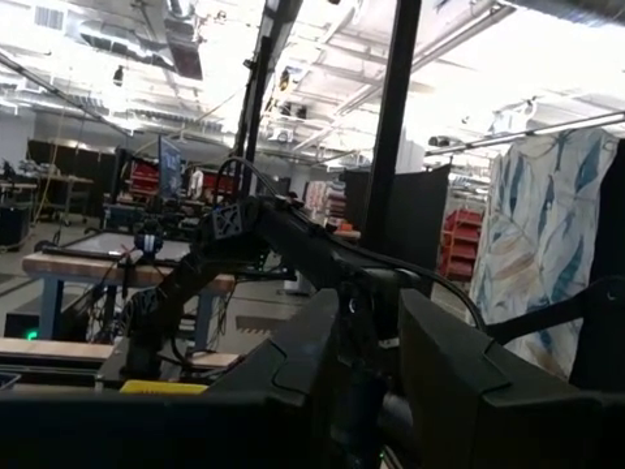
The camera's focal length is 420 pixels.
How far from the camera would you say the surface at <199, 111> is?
5.49 m.
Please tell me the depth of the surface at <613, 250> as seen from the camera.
1.70 m.
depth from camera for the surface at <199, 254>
0.52 m.
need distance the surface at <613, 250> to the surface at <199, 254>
1.83 m.
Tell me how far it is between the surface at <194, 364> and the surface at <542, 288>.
1.80 m.
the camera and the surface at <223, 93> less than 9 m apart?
Yes.
